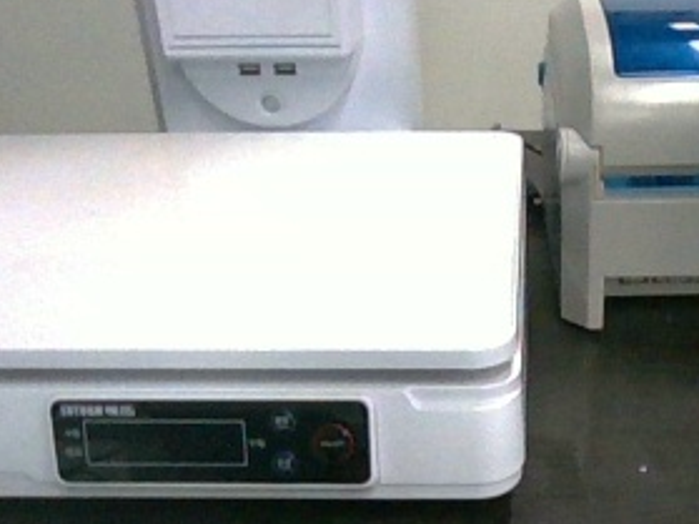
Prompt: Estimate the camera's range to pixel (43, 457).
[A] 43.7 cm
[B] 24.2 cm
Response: [A] 43.7 cm

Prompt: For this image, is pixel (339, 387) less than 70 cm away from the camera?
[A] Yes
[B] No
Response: [A] Yes

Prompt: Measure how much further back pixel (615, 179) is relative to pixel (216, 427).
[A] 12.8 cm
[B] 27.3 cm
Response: [A] 12.8 cm

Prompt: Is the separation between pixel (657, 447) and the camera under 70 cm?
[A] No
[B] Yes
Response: [B] Yes

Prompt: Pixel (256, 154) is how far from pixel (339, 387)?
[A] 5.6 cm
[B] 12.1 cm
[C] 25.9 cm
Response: [C] 25.9 cm

